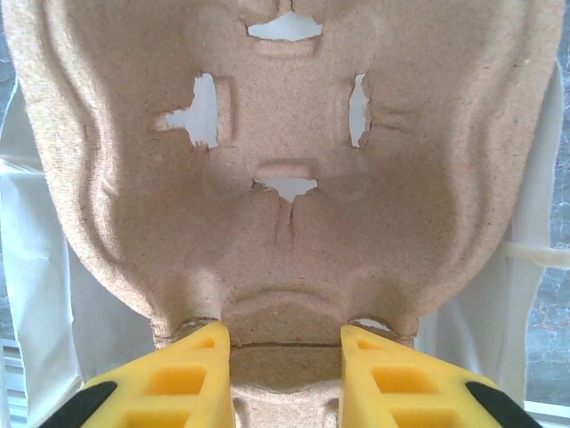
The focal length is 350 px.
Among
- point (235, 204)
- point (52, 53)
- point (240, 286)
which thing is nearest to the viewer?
point (52, 53)

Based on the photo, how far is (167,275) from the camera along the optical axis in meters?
0.09

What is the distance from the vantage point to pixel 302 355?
0.289ft

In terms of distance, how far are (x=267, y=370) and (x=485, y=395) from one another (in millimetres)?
49

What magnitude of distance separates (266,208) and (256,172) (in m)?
0.01

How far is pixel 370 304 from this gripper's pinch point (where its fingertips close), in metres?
0.02

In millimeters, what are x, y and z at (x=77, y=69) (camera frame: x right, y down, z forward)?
(-44, -29, 71)

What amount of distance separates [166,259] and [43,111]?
45 mm

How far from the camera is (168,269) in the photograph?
0.309 feet

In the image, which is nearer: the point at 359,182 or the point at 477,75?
the point at 477,75

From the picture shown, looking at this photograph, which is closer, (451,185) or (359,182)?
(451,185)

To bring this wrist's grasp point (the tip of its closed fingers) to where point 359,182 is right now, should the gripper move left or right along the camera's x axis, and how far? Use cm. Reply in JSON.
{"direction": "right", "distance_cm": 2.2}

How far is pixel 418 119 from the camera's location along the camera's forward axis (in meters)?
0.09

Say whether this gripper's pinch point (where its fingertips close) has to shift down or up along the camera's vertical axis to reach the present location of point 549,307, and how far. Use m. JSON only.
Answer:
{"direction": "down", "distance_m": 0.050}

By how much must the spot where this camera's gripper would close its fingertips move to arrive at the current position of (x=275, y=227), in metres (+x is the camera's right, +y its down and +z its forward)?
(-0.004, -0.030, 0.007)

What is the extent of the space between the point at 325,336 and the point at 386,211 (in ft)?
0.13

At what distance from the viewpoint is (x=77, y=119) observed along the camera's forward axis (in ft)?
0.24

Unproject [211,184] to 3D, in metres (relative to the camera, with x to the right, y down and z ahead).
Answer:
(-0.025, -0.009, 0.112)

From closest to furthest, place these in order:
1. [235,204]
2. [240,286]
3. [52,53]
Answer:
[52,53]
[240,286]
[235,204]

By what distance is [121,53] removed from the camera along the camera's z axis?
0.08 metres

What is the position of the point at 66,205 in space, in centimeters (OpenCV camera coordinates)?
(-5.1, -0.1, 7.9)

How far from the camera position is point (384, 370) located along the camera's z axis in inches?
2.75

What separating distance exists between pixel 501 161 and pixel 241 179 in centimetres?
7.1

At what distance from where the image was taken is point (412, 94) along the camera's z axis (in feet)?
0.28

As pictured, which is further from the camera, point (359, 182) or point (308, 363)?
point (359, 182)

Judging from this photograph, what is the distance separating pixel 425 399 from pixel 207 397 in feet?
0.12

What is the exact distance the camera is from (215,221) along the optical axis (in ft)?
0.34
